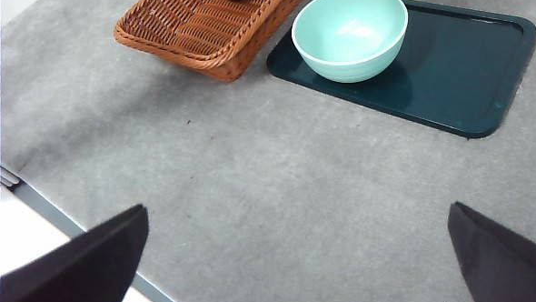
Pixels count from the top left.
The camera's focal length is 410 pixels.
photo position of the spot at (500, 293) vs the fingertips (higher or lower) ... lower
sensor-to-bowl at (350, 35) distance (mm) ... 472
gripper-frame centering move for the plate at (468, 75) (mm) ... 172 right, 37 down
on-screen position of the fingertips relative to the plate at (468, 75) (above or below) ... below
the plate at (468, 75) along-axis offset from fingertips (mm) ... 298
